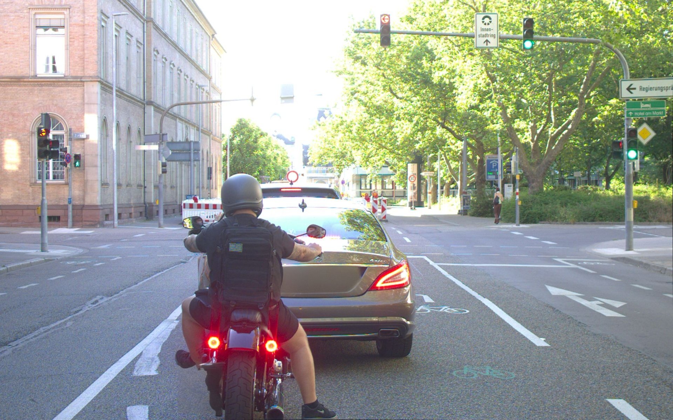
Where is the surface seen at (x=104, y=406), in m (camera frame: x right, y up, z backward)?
(-1.62, -1.42, -8.49)

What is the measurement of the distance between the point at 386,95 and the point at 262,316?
7036 cm

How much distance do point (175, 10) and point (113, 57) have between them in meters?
16.6

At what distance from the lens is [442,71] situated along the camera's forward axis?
69.4 meters

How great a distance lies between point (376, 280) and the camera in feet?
32.1

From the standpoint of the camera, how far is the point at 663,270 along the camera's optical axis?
24380 mm

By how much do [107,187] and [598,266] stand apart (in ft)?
90.2

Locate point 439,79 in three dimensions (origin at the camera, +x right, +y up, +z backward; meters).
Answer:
(6.04, 7.19, -68.96)

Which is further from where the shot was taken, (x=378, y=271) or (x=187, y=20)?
(x=187, y=20)

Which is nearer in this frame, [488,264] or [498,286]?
[498,286]

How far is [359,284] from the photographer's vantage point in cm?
965

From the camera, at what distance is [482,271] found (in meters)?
22.8

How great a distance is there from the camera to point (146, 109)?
57.8 m

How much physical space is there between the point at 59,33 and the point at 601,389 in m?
42.2

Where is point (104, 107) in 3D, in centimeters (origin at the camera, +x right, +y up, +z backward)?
(-922, 394, -4825)

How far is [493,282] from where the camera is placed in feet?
65.6

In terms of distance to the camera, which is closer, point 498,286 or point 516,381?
point 516,381

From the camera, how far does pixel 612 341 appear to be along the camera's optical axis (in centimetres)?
1229

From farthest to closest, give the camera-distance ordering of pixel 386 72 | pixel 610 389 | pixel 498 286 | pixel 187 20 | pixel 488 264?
pixel 386 72 → pixel 187 20 → pixel 488 264 → pixel 498 286 → pixel 610 389

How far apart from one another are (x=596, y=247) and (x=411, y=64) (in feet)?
129

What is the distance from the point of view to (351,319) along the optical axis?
9.61 metres

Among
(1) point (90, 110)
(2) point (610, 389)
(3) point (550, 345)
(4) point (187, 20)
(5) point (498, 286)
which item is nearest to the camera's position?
(2) point (610, 389)

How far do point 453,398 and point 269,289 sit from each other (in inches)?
92.0
